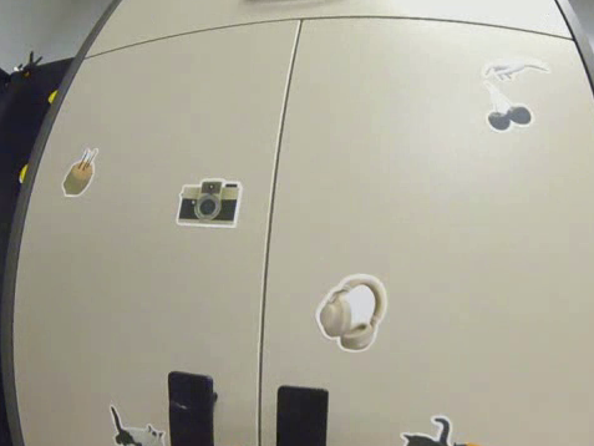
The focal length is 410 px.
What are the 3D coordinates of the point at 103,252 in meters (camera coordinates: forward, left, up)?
(0.195, 0.104, -0.014)

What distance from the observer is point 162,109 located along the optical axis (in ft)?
0.704

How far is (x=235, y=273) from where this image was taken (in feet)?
0.573

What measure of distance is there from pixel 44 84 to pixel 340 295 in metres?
1.149

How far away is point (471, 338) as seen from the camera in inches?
5.67

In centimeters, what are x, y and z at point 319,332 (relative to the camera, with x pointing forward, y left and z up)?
(15.9, -0.9, -5.1)

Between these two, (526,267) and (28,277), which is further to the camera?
(28,277)

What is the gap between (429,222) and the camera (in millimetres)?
162

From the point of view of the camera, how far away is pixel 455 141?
0.171 meters

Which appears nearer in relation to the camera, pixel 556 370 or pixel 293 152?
pixel 556 370

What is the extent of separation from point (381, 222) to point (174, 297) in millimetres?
102

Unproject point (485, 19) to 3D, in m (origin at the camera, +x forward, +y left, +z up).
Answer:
(0.191, -0.104, 0.143)

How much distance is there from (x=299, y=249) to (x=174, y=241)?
6.2 cm

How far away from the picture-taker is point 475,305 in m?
0.148

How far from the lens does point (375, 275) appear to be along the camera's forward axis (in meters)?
0.161

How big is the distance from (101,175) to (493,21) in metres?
0.248

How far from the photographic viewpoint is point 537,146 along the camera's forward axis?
0.529 ft

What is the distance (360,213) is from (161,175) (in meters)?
0.106

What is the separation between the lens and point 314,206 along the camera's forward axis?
17.6 cm

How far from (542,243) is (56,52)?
131.0 cm
